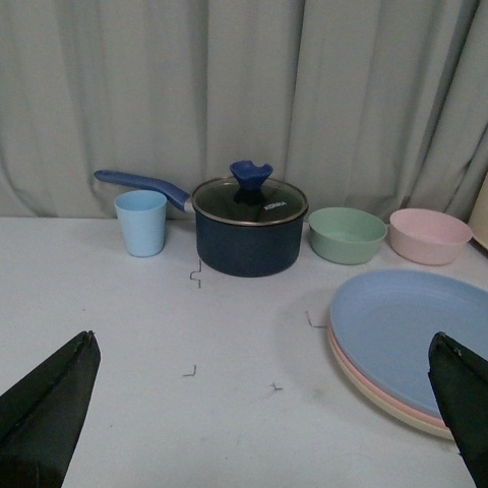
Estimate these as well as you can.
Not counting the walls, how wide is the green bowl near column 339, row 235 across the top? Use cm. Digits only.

11.1

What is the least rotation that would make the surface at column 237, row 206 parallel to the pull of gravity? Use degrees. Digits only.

84

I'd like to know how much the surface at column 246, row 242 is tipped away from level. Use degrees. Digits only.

85

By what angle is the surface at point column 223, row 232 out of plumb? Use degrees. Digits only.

5

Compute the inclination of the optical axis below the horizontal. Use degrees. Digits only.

30

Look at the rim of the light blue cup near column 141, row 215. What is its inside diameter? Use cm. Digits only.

6.9

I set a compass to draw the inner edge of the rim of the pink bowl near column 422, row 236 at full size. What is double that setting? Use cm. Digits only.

11.0

